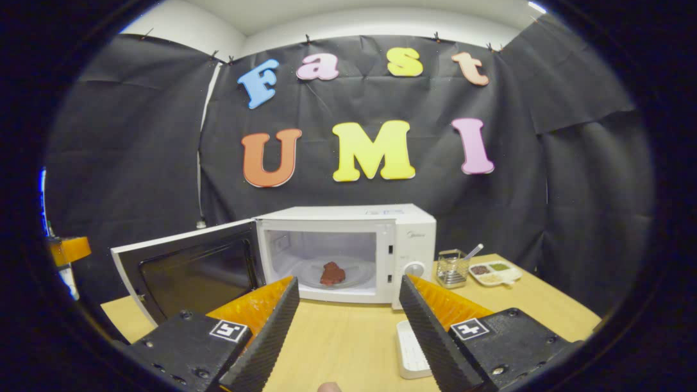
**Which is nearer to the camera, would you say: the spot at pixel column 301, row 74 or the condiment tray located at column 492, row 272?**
The condiment tray located at column 492, row 272.

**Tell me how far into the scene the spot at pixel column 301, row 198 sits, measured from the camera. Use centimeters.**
87.3 cm.

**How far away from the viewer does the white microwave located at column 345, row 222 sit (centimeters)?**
44.8 cm.

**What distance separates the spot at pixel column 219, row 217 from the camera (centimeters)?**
88.1 cm.

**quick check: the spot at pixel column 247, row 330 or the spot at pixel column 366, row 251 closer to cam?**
The spot at pixel column 247, row 330.

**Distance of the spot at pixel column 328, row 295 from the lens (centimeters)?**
46.5 cm.

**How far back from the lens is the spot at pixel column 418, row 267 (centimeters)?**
38.8 cm.

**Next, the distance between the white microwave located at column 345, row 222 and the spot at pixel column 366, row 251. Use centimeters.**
33.6 cm.

